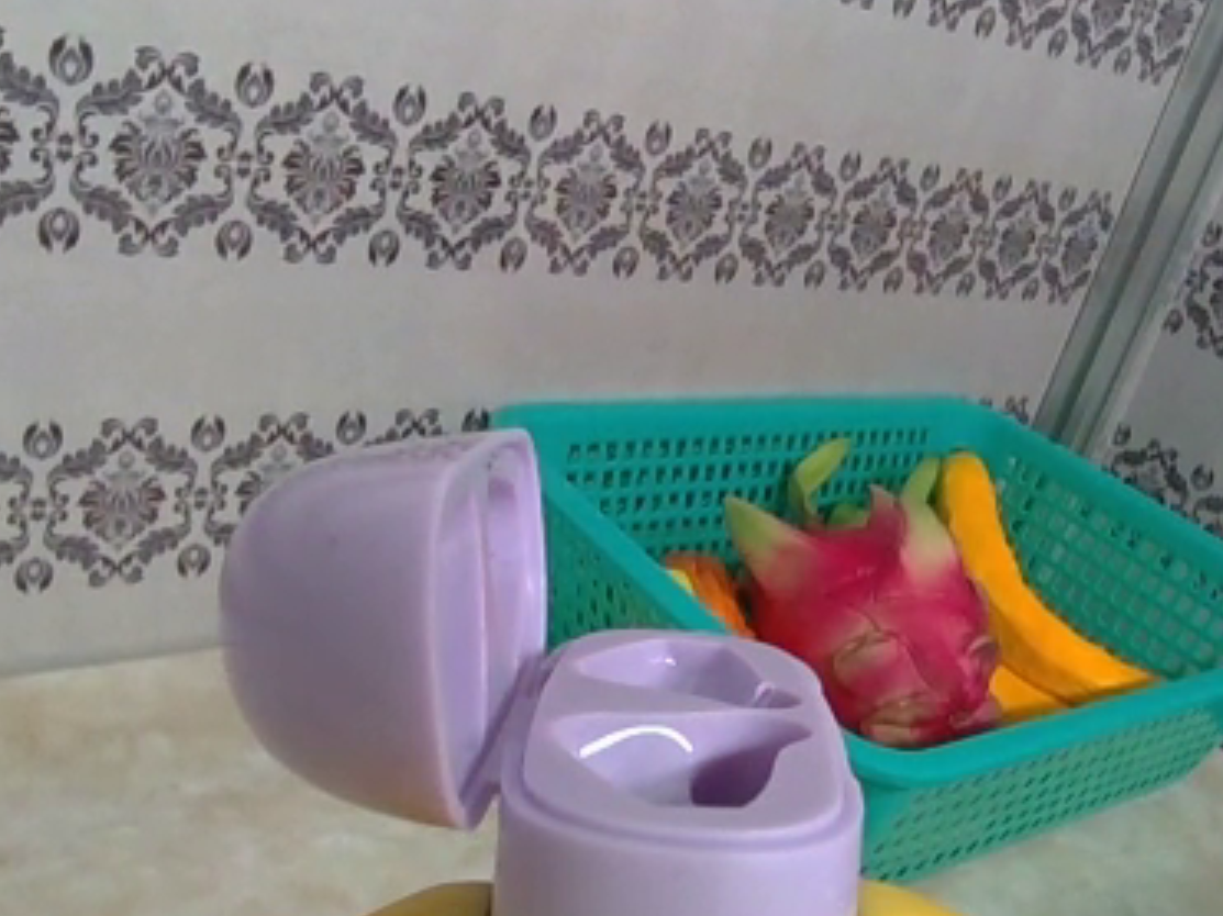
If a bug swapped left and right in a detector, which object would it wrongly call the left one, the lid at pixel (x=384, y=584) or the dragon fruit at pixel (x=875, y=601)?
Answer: the dragon fruit
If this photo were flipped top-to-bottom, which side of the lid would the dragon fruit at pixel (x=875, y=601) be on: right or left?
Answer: right
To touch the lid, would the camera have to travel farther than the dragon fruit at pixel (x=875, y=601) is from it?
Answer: no
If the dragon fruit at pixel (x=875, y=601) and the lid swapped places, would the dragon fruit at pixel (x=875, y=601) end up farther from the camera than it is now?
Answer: no
